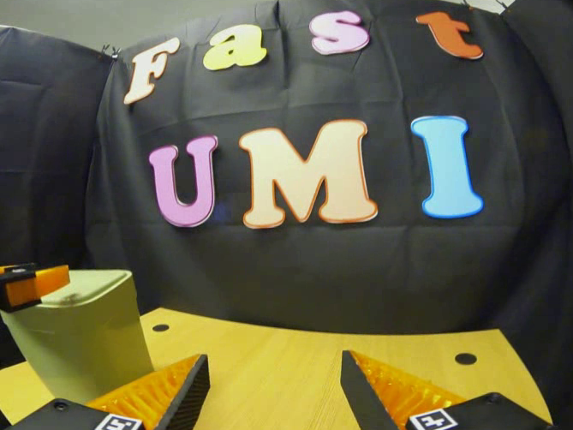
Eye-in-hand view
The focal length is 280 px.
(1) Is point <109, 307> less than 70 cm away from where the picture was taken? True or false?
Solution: True
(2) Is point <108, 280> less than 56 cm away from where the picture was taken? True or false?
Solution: True
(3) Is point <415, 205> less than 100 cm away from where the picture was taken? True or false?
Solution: True
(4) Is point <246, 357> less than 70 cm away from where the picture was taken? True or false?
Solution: True
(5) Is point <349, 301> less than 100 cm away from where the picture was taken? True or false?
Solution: True
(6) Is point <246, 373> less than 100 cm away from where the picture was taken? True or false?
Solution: True
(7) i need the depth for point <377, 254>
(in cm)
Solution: About 66.0 cm
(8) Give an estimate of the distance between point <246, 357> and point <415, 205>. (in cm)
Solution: About 57.8 cm
